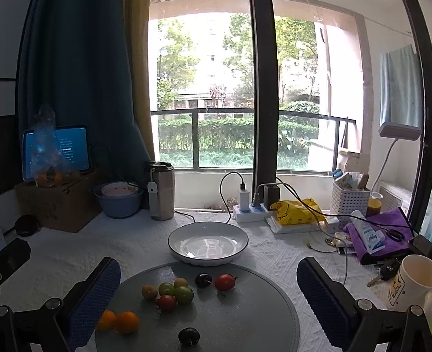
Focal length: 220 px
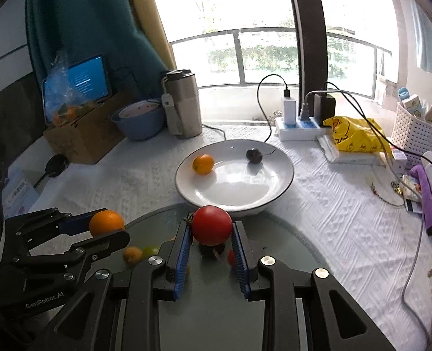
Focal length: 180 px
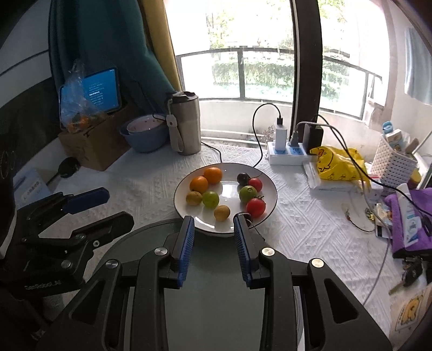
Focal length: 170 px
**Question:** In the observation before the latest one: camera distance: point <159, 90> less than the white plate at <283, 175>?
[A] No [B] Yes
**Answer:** A

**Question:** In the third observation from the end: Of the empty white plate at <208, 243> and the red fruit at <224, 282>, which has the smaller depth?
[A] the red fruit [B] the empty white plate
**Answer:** A

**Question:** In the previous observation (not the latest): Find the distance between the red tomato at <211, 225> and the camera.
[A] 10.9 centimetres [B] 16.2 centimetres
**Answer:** A

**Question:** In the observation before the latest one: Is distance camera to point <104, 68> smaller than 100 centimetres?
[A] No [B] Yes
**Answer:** B

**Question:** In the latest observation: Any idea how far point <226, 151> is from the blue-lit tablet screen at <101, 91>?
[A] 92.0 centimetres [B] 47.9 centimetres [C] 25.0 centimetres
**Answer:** B

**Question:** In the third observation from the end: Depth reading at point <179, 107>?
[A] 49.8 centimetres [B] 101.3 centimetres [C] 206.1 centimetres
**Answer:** C

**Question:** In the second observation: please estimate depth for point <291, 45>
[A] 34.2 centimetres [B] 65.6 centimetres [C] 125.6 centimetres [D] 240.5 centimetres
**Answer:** C

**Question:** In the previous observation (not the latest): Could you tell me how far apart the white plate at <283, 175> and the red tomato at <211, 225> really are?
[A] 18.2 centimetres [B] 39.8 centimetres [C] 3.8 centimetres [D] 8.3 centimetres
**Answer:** A

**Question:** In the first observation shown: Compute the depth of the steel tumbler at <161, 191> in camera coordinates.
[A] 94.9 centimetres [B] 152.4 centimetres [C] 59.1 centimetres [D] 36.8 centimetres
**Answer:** C

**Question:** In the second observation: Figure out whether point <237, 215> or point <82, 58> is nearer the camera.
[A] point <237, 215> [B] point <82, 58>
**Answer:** A

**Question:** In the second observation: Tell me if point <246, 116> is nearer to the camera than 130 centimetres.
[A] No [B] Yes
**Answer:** A

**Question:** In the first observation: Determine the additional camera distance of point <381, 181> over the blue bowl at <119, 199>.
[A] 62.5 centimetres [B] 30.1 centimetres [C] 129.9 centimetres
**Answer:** C

